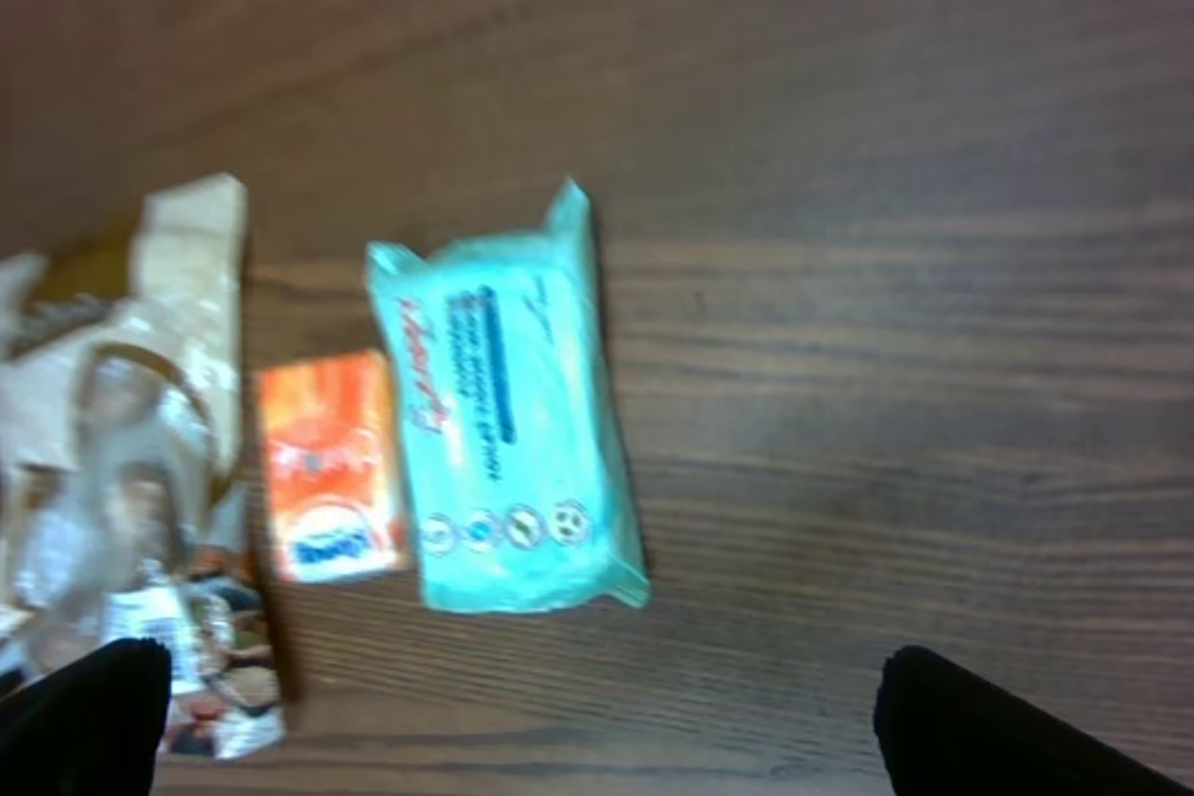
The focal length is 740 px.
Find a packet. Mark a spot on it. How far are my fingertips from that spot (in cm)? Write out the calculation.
Where the fingertips would meet: at (525, 680), depth ≈ 9.5 cm
Packet: at (490, 307), depth ≈ 23.6 cm
Ahead = object depth − fingertip depth = 23.6 − 9.5 = 14.1 cm
Right of the fingertips ≈ -1.1 cm
Down from the fingertips ≈ -6.7 cm
Total distance = √(ahead² + right² + down²) = √(14.1² + (-1.1)² + (-6.7)²) = 15.6 cm
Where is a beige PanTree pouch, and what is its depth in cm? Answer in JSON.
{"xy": [99, 351], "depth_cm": 28.6}
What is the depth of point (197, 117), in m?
0.310
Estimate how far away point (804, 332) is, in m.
0.226
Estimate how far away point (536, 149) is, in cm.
25.8
